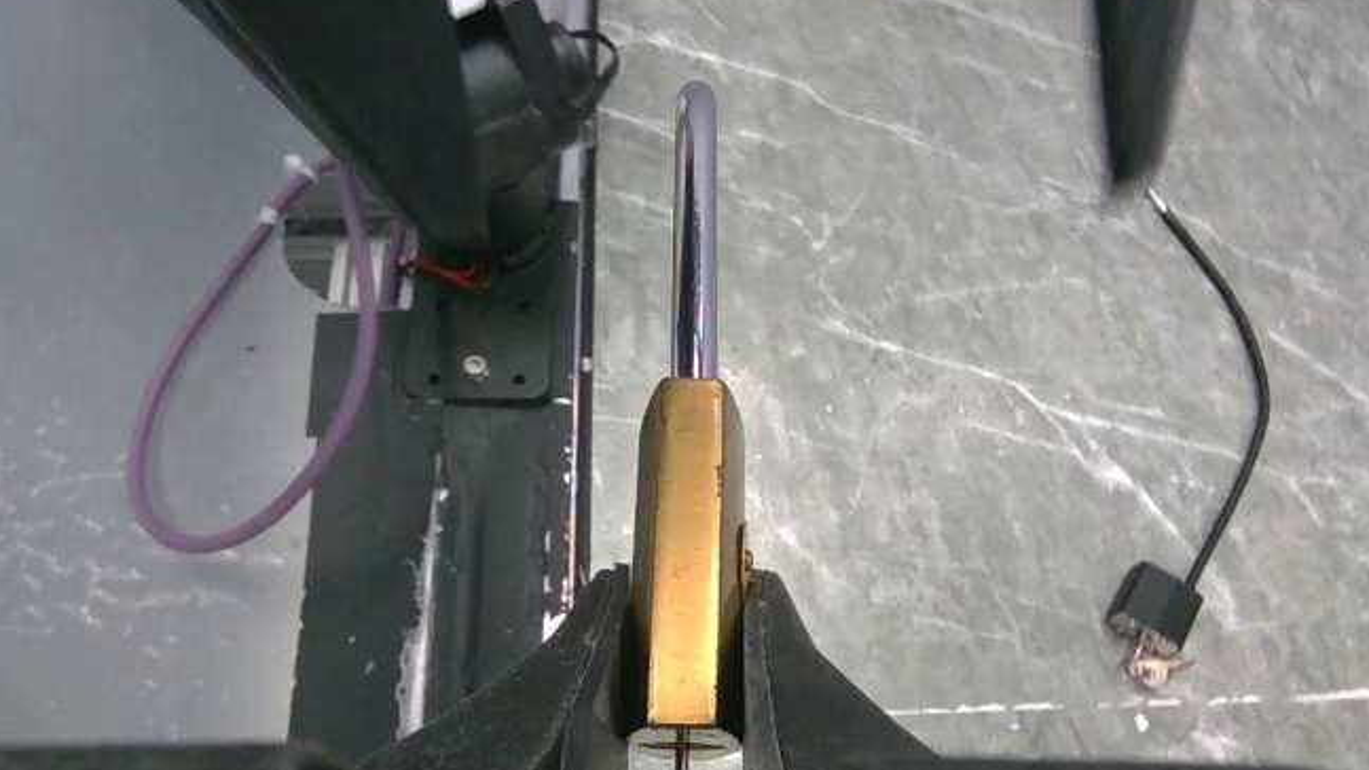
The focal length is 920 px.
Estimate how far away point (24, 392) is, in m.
0.429
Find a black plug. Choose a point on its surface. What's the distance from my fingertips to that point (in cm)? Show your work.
Where the fingertips would meet: pixel (692, 591), depth ≈ 14.9 cm
Black plug: pixel (1156, 606), depth ≈ 42.3 cm
Forward = object depth - fingertip depth = 42.3 - 14.9 = 27.4 cm
Right of the fingertips ≈ 20.4 cm
Down from the fingertips ≈ 4.1 cm
Straight-line distance = √(forward² + right² + down²) = √(27.4² + 20.4² + 4.1²) = 34.4 cm
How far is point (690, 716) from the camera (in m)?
0.104
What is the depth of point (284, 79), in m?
0.107
